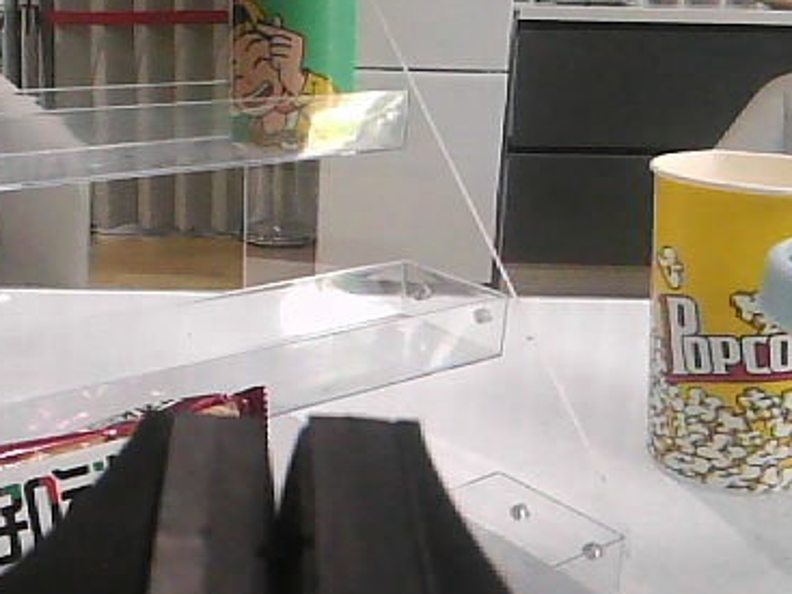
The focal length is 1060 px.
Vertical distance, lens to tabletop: 278 millimetres
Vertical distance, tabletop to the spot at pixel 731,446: 31 millimetres
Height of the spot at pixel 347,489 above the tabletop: 233 millimetres
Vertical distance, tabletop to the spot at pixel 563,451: 0 millimetres
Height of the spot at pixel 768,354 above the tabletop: 88 millimetres
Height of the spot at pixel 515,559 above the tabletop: 0 millimetres
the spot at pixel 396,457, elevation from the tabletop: 233 millimetres
